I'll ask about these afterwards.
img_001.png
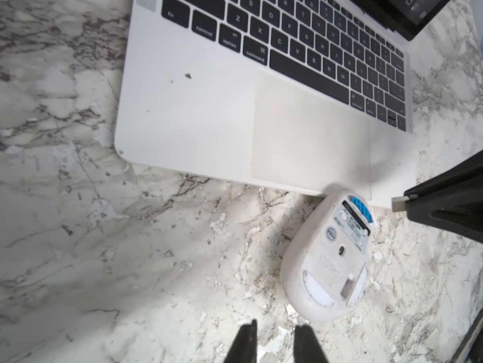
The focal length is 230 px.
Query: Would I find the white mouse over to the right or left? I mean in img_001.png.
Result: right
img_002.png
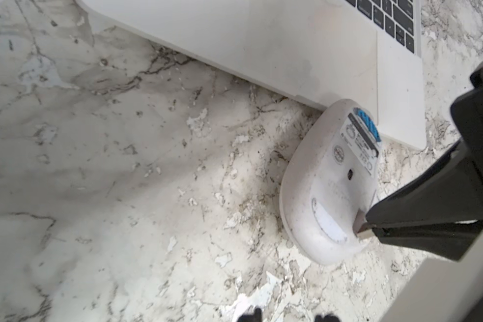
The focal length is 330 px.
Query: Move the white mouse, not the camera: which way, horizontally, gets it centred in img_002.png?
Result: left
